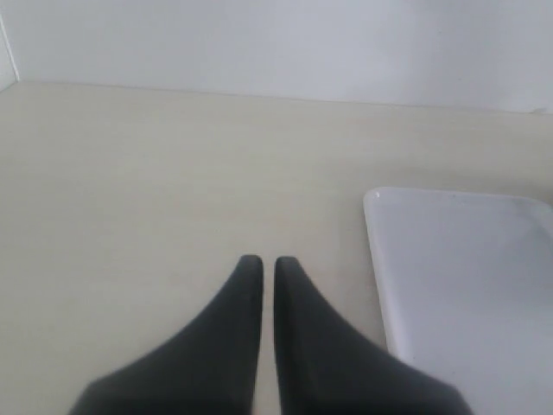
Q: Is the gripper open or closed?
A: The gripper is nearly closed, with only a narrow gap between its fingers.
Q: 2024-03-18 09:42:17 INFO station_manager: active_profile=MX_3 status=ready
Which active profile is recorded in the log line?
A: MX_3
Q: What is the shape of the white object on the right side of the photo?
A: It appears to be roughly rectangular with rounded corners.
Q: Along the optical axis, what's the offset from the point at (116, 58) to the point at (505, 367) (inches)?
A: -15.2 inches
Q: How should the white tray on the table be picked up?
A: Grip it by its edge and keep it level.
